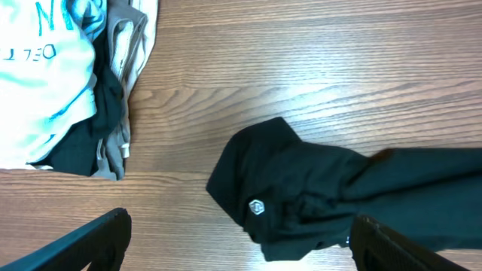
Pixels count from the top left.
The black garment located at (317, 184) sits 256 mm from the gripper's fingertips.
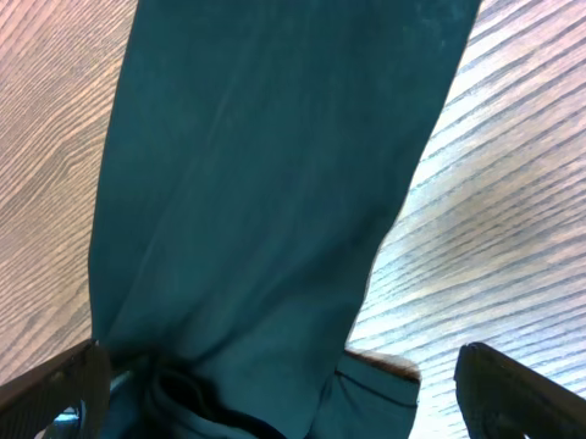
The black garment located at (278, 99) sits 190 mm from the gripper's fingertips.
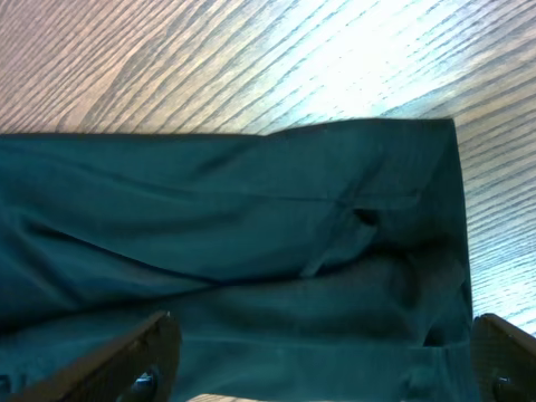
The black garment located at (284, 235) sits 177 mm from the gripper's fingertips.
